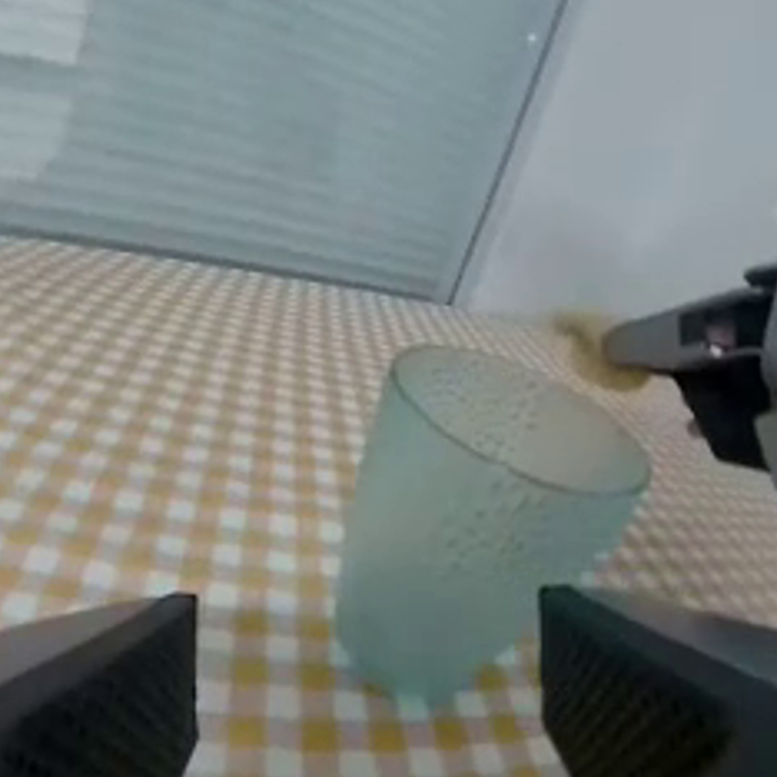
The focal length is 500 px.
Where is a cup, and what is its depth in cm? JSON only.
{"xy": [473, 522], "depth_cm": 10.6}
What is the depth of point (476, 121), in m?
0.560
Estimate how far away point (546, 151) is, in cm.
58.8
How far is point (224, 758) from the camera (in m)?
0.111
